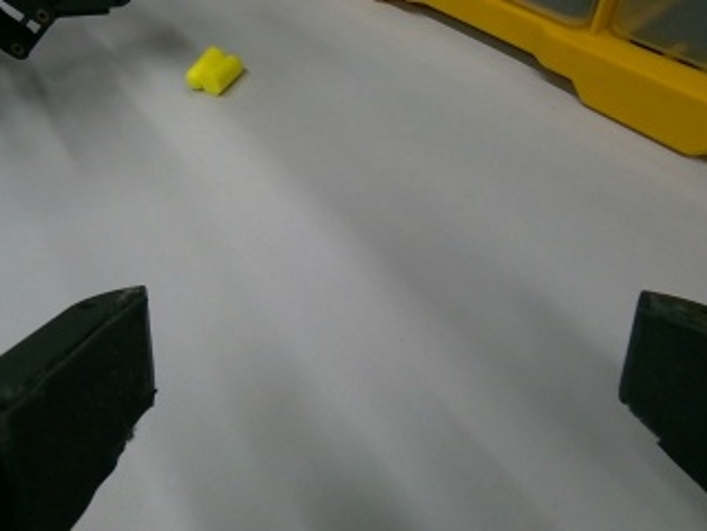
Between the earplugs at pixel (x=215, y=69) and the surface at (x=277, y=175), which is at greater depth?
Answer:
earplugs at pixel (x=215, y=69)
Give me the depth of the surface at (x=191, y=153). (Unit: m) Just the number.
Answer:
0.219
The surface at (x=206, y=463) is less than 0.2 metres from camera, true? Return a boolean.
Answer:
True
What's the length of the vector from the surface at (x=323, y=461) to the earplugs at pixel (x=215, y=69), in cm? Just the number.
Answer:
19.8
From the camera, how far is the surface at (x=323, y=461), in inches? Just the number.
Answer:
5.2
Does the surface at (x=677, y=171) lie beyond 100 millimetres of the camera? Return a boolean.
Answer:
True
